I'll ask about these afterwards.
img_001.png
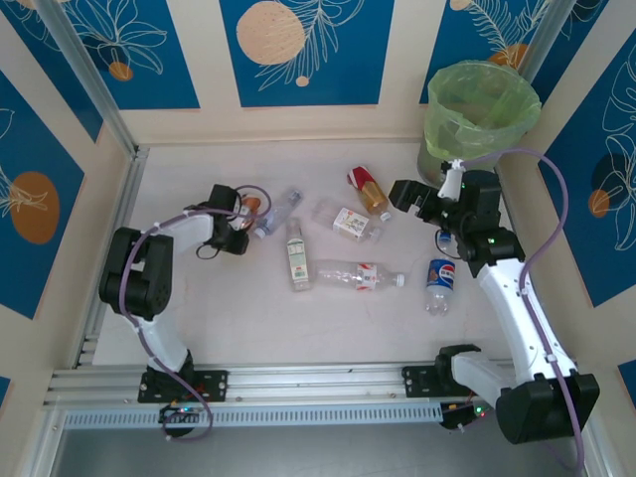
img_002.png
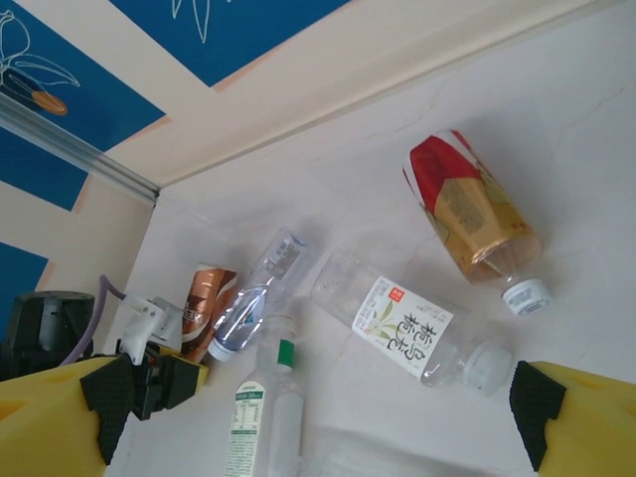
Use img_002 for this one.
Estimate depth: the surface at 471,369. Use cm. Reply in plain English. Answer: Around 28.9 centimetres.
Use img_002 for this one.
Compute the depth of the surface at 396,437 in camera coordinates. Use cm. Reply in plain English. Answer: It's 34.3 centimetres away.
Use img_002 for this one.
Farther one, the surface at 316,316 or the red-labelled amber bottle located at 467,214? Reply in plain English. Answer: Looks like the surface at 316,316.
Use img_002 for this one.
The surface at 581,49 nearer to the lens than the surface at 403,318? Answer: No
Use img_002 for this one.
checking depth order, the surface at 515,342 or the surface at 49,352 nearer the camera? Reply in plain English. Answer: It looks like the surface at 515,342 is nearer.
